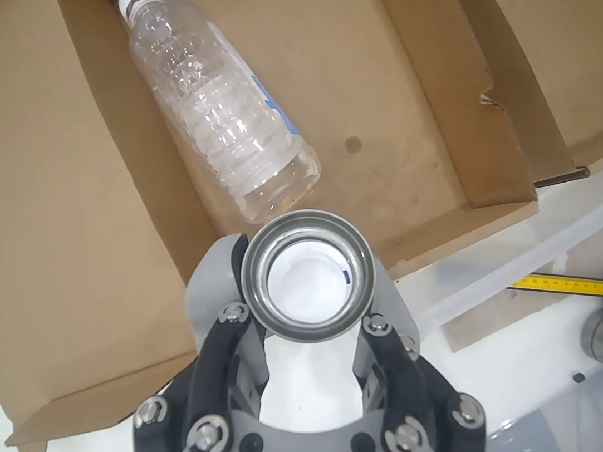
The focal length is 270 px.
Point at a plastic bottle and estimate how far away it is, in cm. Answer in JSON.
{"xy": [216, 103], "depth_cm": 15.8}
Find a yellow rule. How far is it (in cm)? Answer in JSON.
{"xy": [560, 283], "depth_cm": 21.7}
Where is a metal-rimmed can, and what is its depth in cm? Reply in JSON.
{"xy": [308, 283], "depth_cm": 10.3}
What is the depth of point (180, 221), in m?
0.18
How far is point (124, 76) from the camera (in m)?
0.18
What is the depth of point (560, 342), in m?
0.23
